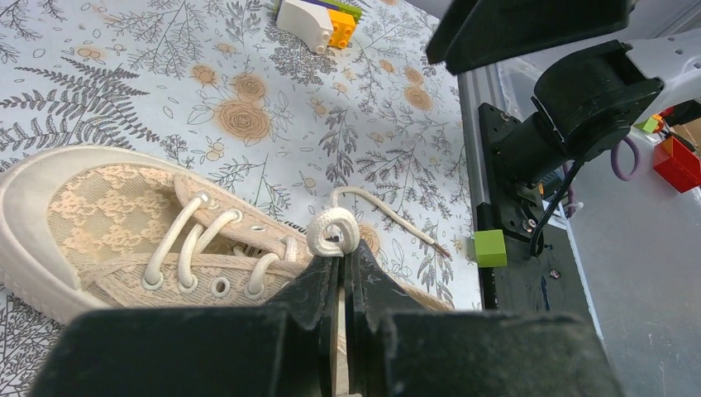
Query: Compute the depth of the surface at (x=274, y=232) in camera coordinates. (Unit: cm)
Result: 19 centimetres.
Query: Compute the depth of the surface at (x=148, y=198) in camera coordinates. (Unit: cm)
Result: 19 centimetres.
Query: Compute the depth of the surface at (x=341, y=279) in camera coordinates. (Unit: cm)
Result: 10 centimetres.
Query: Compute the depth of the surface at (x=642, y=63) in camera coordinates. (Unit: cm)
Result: 30 centimetres.
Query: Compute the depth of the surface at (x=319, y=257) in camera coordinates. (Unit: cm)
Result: 12 centimetres.
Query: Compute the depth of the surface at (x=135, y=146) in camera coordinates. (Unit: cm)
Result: 25 centimetres.
